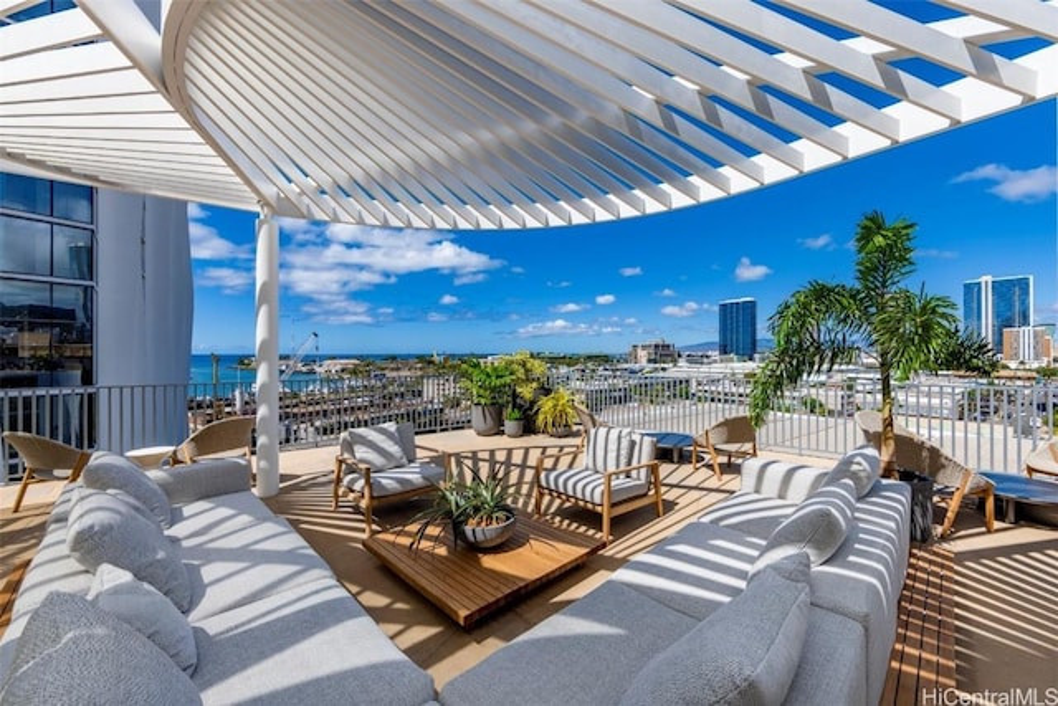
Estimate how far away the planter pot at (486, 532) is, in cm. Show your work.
Opposite edges: (464, 536), (515, 527)
True size ≈ 33.3 cm
Apparent size = √((515 - 464)² + (536 - 527)²) = 52 px
Focal length ≈ 450 px
Distance = focal length × true size / apparent size = 450 × 33.3 / 52 = 288.2 cm
